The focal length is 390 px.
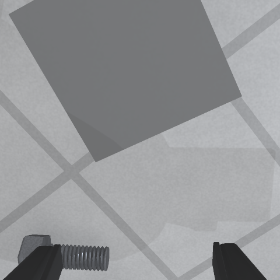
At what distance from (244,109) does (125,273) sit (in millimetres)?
70

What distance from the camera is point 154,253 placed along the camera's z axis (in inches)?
5.25

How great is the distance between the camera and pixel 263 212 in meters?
0.124

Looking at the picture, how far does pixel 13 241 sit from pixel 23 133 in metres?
0.040

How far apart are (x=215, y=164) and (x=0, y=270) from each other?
0.085 m

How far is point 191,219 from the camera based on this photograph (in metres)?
0.127

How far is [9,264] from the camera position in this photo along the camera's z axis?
5.52 inches

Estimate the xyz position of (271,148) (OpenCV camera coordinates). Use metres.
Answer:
(0.040, 0.003, 0.116)

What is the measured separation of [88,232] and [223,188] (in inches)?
1.86

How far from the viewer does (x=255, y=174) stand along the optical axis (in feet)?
0.393

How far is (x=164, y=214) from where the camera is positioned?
0.128 metres

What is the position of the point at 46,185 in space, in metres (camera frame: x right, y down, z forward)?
(-0.030, 0.014, 0.128)

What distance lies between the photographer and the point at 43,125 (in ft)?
0.396

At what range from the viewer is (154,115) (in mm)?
81
